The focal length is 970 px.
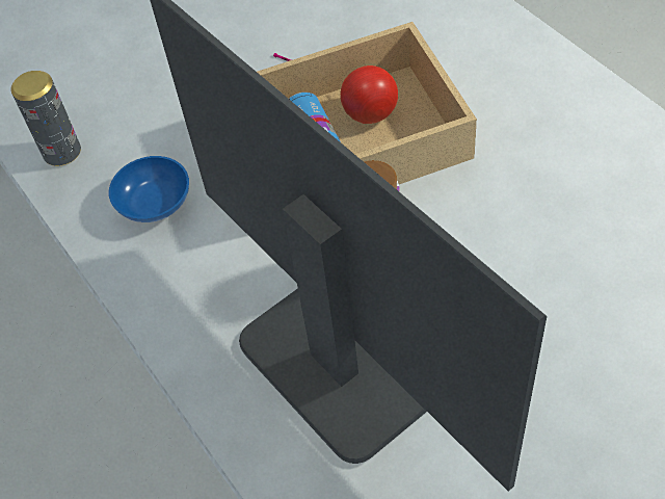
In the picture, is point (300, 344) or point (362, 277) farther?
point (300, 344)

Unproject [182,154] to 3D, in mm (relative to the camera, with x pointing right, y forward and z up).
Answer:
(-204, 1311, 129)

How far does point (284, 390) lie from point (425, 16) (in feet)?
2.120

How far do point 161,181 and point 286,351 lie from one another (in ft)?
1.050

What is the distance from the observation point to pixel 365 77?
125.6cm

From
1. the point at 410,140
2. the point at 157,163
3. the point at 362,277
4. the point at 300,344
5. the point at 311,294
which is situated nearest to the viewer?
the point at 362,277

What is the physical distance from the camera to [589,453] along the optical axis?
1017mm

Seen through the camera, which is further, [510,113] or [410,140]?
[510,113]

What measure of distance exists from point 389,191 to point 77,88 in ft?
2.616

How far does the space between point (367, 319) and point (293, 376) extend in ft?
0.553

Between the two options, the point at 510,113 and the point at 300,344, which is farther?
the point at 510,113

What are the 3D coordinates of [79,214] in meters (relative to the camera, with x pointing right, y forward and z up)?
(-0.331, 1.263, 0.046)

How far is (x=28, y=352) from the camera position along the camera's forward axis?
1873 millimetres

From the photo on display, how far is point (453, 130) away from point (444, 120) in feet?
0.328

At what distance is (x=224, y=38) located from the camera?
1.439m

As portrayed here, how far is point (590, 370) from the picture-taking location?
1.073 meters

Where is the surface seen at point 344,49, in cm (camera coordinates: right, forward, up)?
(1.6, 130.0, 26.9)

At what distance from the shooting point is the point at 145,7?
4.906ft

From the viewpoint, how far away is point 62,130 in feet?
4.163

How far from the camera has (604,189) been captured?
1219 mm

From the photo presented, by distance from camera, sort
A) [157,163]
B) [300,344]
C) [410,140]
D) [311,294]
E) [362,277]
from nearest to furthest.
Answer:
[362,277]
[311,294]
[300,344]
[410,140]
[157,163]

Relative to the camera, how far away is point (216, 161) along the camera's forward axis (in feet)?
3.458

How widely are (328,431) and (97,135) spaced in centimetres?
56.6
